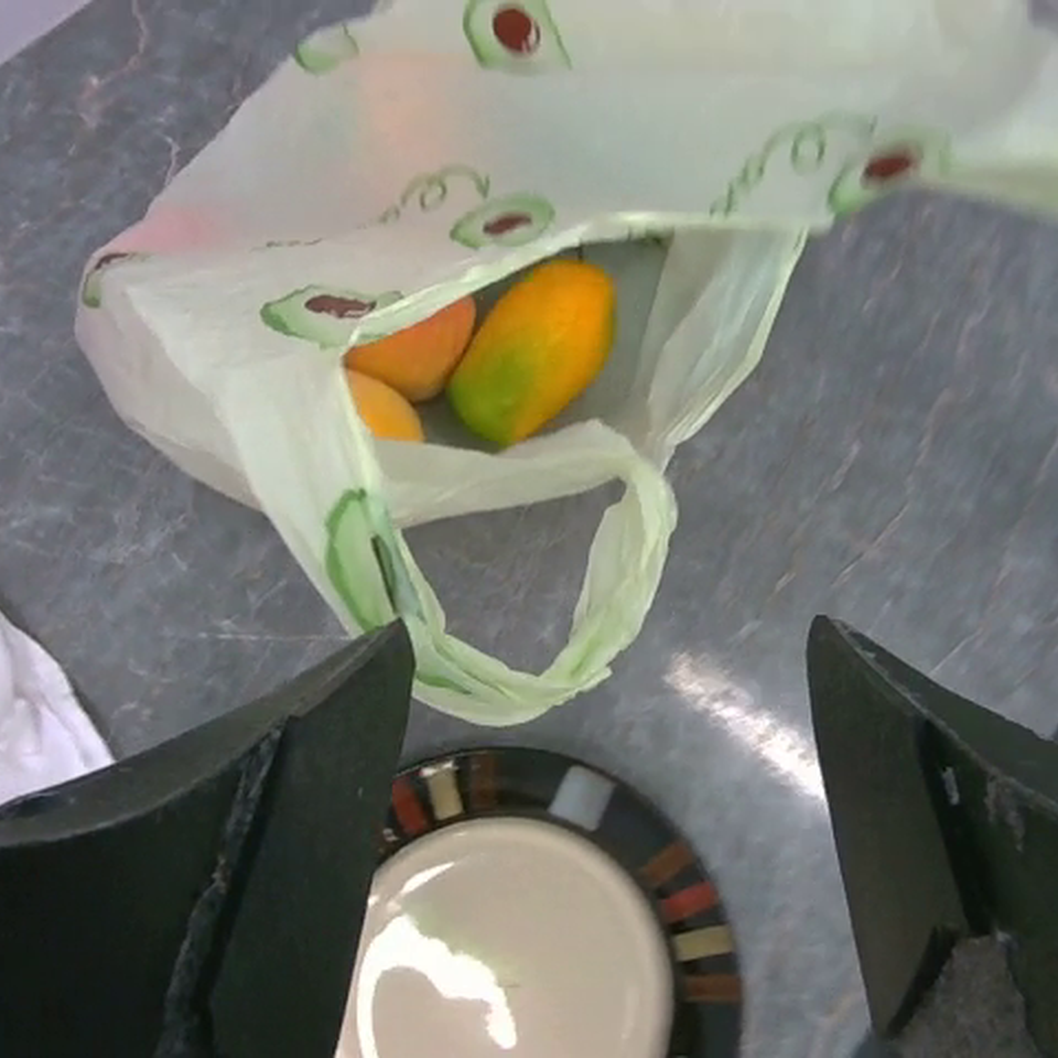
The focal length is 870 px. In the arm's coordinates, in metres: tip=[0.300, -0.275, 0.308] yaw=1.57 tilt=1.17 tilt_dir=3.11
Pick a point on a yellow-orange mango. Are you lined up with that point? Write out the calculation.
Yellow-orange mango: pixel (538, 351)
Spot straight below the gripper: (594, 673)
Gap right in the picture ≈ -0.020 m
Gap up in the picture ≈ 0.184 m
Picture right, in the arm's axes = (cos(yaw), sin(yaw)) = (cos(1.57), sin(1.57)) = (0.001, 1.000)
Picture up, in the arm's axes = (-sin(yaw), cos(yaw)) = (-1.000, 0.001)
Move = gap right × picture right + gap up × picture up = -0.020 × (0.001, 1.000) + 0.184 × (-1.000, 0.001) = (-0.184, -0.020) m
Target = tip + move = (0.300, -0.275) + (-0.184, -0.020) = (0.116, -0.295) m
Distance to move = √((-0.184)² + (-0.020)²) = 0.185 m
Lined up (within 0.02 m)? 0.185 ≥ 0.02, so no
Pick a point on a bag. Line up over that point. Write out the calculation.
Bag: pixel (567, 159)
Spot straight below the gripper: (594, 673)
Gap right in the picture ≈ -0.008 m
Gap up in the picture ≈ 0.236 m
Picture right, in the arm's axes = (cos(yaw), sin(yaw)) = (cos(1.57), sin(1.57)) = (0.001, 1.000)
Picture up, in the arm's axes = (-sin(yaw), cos(yaw)) = (-1.000, 0.001)
Move = gap right × picture right + gap up × picture up = -0.008 × (0.001, 1.000) + 0.236 × (-1.000, 0.001) = (-0.236, -0.008) m
Target = tip + move = (0.300, -0.275) + (-0.236, -0.008) = (0.064, -0.283) m
Distance to move = √((-0.236)² + (-0.008)²) = 0.236 m
Lined up to begin with (within 0.02 m)? 0.236 ≥ 0.02, so no
